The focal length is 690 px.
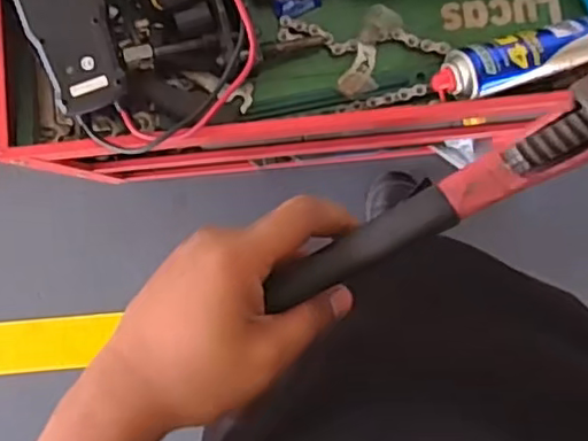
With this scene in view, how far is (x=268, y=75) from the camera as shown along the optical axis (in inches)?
28.47

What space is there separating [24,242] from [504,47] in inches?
48.10

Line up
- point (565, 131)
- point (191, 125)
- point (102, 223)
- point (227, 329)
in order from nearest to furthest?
1. point (565, 131)
2. point (227, 329)
3. point (191, 125)
4. point (102, 223)

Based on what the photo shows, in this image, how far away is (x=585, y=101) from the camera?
28.5cm

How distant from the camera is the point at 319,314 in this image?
358 millimetres

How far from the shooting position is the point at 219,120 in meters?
0.689

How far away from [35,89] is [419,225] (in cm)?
51.7

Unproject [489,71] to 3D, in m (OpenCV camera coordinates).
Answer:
(0.179, -0.140, 0.675)

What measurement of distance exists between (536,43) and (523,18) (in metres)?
0.076

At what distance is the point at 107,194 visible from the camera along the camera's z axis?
1590 millimetres

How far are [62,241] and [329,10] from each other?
103.5cm

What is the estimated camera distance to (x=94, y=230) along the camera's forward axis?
1.607m

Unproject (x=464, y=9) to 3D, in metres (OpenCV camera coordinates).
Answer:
(0.174, -0.220, 0.740)

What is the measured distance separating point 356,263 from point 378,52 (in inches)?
17.21

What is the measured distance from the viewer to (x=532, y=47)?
2.224ft

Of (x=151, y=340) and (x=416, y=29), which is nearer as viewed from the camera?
(x=151, y=340)

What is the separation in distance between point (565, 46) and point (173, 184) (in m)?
0.957

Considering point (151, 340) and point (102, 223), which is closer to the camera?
point (151, 340)

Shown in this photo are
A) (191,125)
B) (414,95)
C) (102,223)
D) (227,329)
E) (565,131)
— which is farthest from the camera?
(102,223)

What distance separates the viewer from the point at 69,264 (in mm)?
1597

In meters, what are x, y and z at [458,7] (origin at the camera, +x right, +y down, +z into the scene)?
(0.169, -0.222, 0.740)

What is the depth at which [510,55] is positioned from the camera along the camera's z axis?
0.674m

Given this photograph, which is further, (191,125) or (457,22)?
(457,22)
